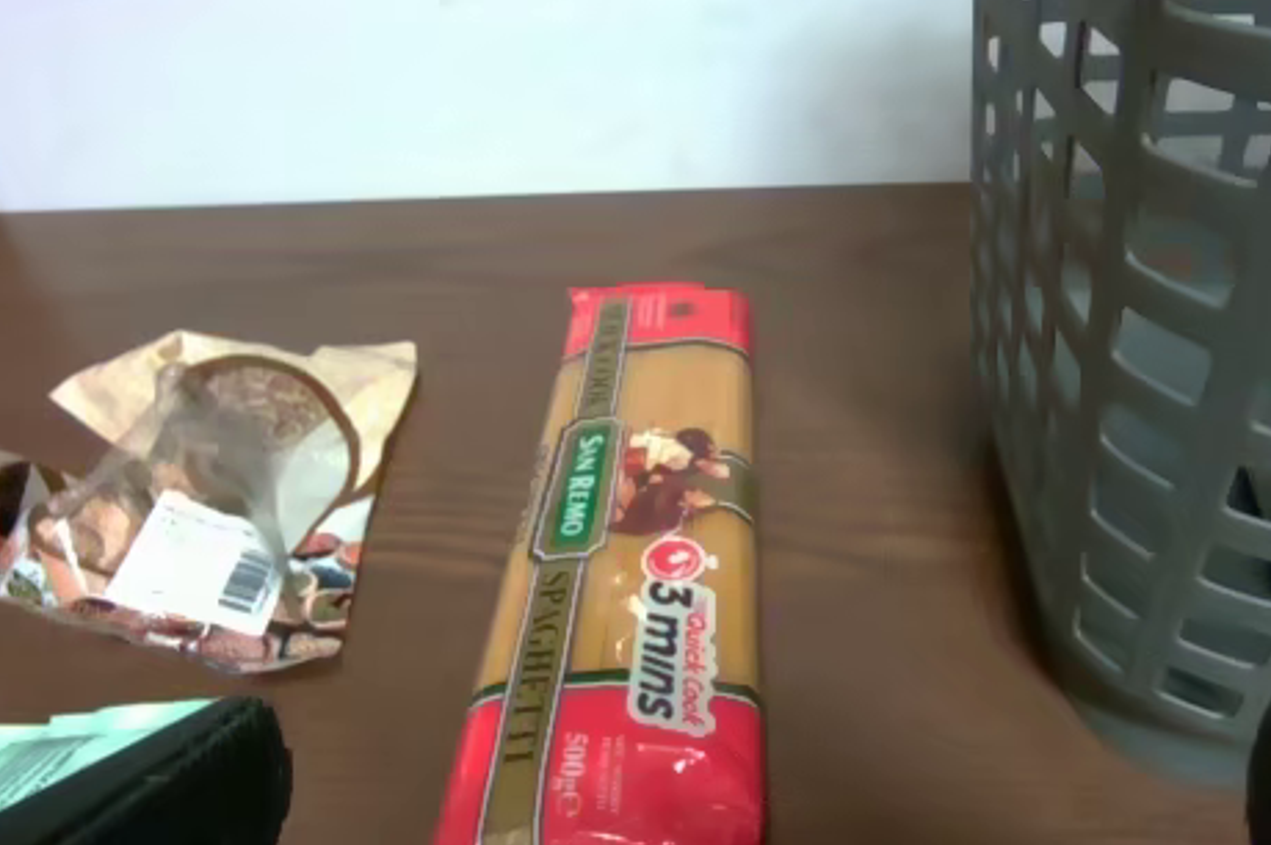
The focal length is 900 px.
How much distance separates the camera from the white label at (197, 572) (centimeters)? Just the number.
Answer:
30.6
Ignore everything else; how wide is the white label at (197, 572) (centimeters)? Just the number.
Answer:
5.1
What's the z-distance of the spaghetti packet at (603, 816) from the camera (centimeters)? Just the number.
Answer:
22.5
